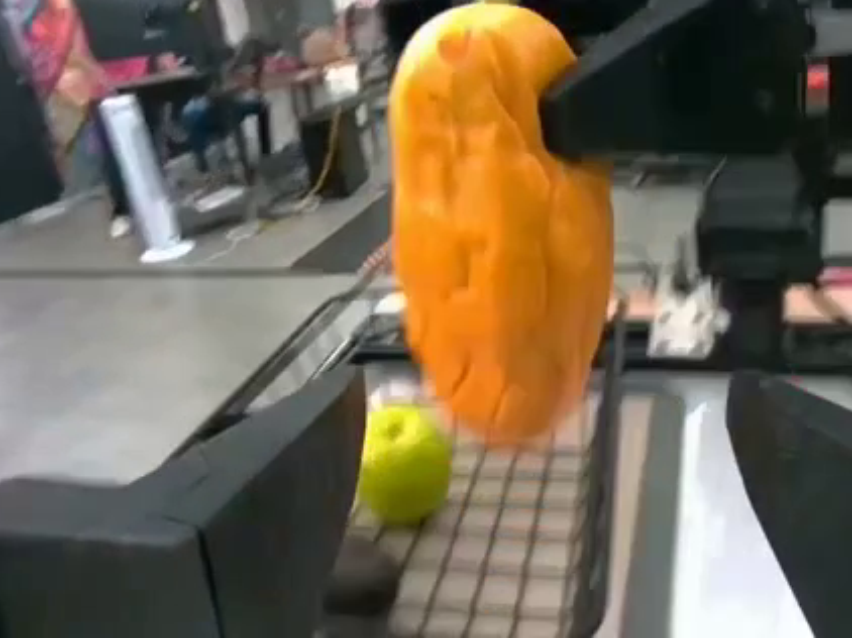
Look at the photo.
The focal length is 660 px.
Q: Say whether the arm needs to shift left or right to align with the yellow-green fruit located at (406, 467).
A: Going by the photo, left.
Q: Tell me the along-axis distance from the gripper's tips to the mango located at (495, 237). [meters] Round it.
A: Something like 0.03 m.
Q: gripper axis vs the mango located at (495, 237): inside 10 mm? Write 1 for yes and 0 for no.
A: 0
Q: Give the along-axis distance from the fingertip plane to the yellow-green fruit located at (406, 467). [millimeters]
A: 250 mm forward.
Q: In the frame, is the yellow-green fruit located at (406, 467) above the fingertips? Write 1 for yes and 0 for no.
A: 0.
